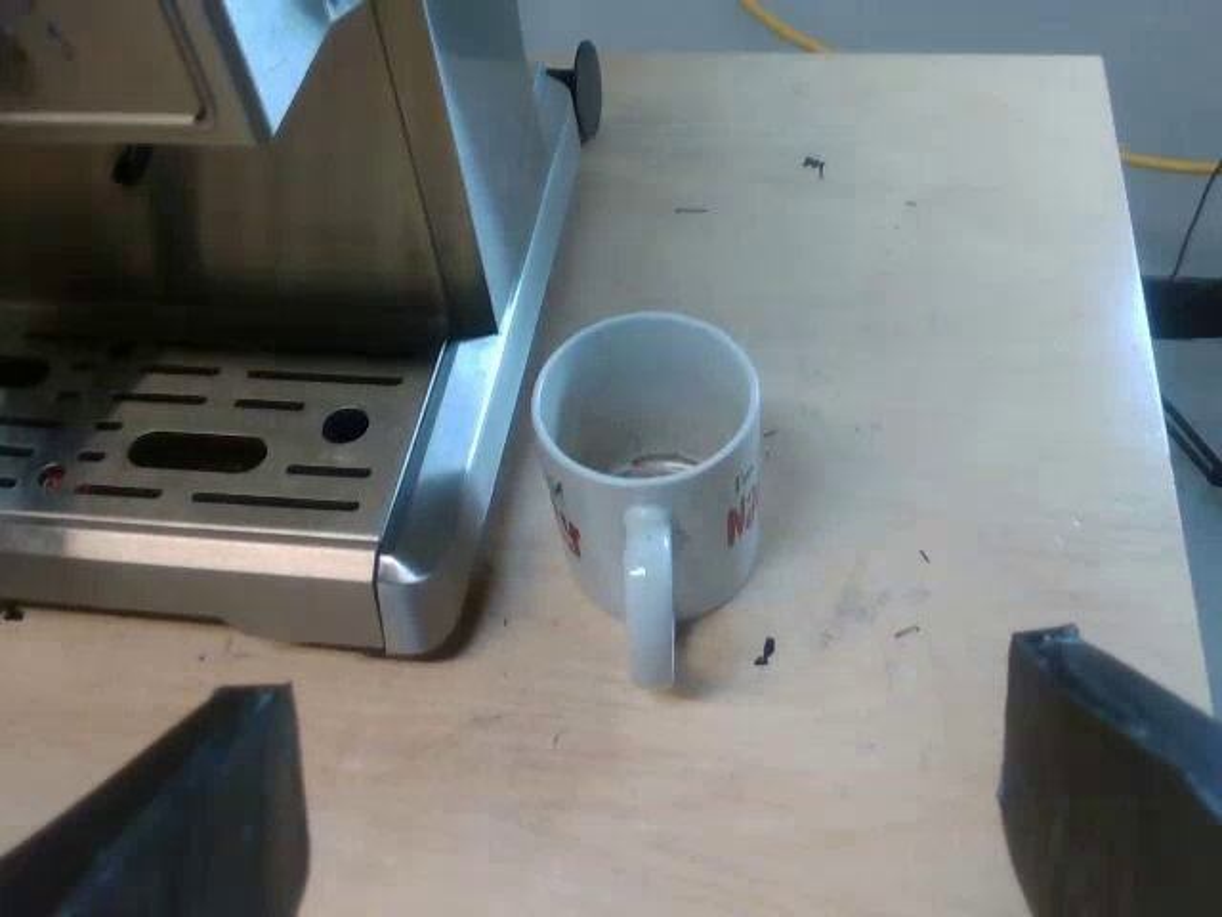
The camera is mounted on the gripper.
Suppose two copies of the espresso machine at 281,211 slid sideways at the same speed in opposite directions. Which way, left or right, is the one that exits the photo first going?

Left

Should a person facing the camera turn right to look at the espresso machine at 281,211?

Yes

